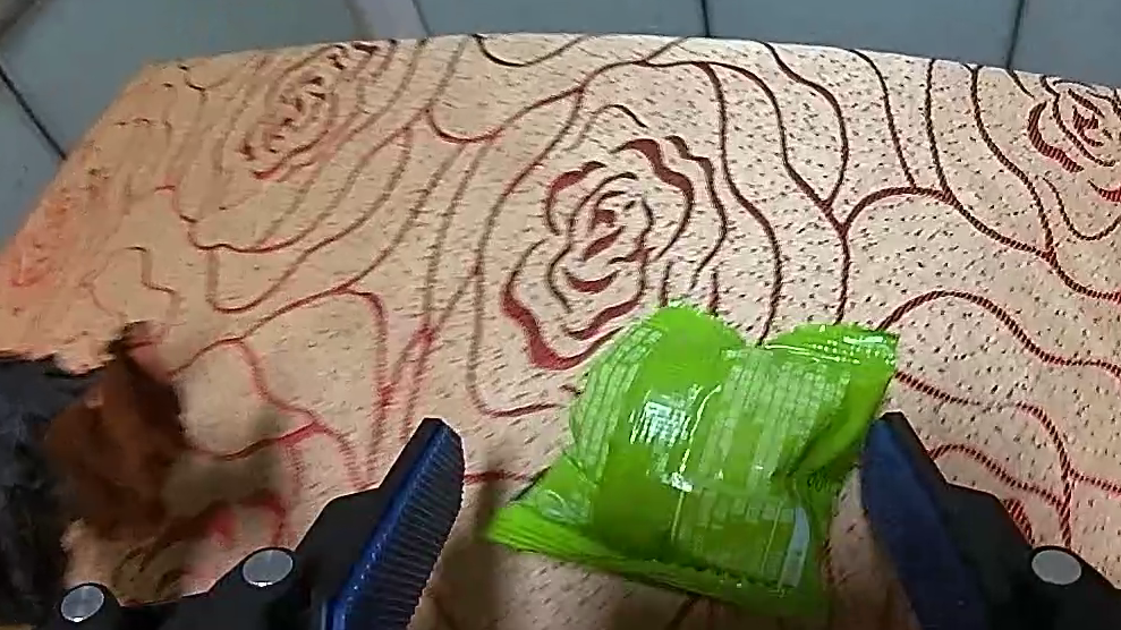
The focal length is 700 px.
Input: How far from the camera would you say the bright green foil snack wrapper is?
(a) 16 cm (b) 8 cm (c) 5 cm (d) 11 cm
Output: d
Input: Width of the bright green foil snack wrapper please.
(a) 5 cm (b) 8 cm
Output: a
